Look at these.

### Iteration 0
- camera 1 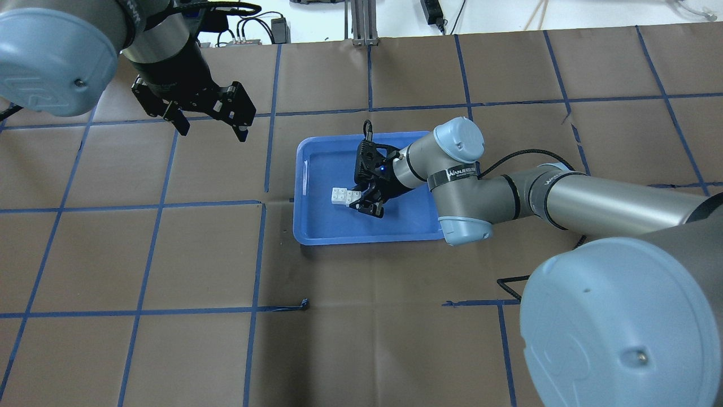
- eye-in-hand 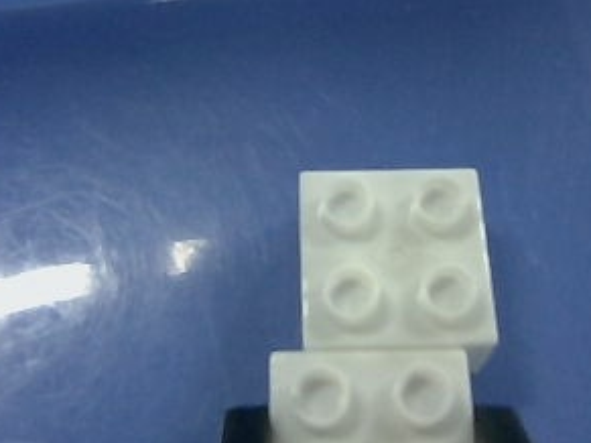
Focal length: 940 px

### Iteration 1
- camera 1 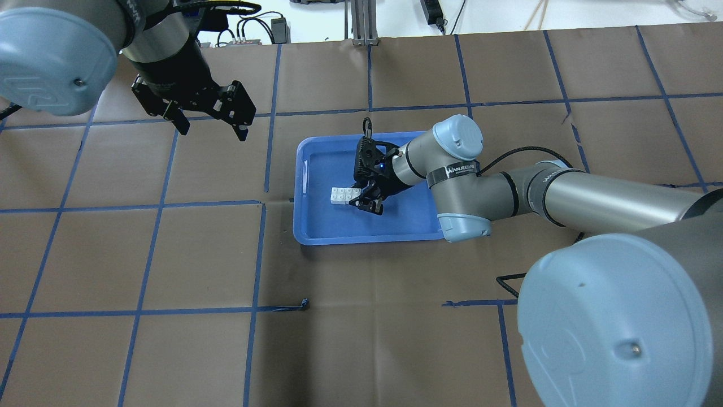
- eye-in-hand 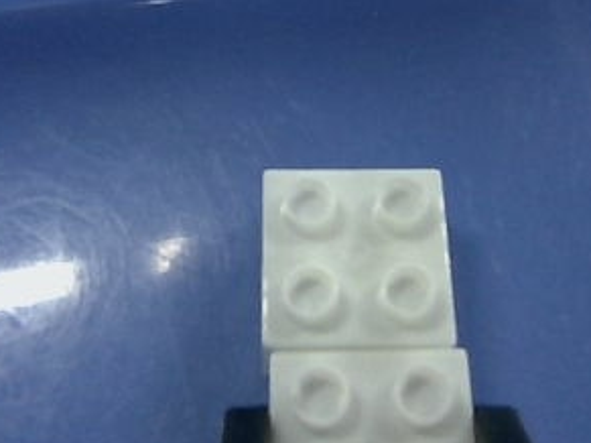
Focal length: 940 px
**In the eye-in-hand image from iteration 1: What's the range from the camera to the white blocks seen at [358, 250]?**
It's 161 mm away.

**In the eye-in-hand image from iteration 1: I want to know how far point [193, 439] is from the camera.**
Roughly 169 mm.

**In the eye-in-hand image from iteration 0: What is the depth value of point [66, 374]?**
Its depth is about 174 mm.

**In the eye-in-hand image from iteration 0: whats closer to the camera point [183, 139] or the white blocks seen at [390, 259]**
The white blocks seen at [390, 259], it seems.

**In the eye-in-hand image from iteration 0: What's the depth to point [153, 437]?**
I'd say 169 mm.

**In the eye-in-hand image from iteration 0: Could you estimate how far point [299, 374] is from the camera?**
It's about 151 mm away.

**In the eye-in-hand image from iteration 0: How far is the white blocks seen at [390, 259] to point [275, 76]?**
57 mm or so.

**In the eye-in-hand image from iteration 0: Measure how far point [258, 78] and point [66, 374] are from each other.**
Approximately 71 mm.

